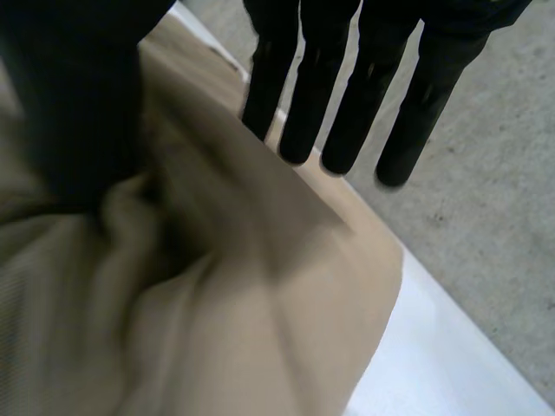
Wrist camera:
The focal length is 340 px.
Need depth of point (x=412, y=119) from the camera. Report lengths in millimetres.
about 124 mm

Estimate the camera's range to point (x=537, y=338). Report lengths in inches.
about 20.6 in

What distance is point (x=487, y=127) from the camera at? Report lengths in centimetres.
about 55.3 cm

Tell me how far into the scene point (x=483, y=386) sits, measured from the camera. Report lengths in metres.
about 0.321 m

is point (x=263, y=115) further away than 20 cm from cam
no

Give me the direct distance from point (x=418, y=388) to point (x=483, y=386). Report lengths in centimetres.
about 16.0 cm

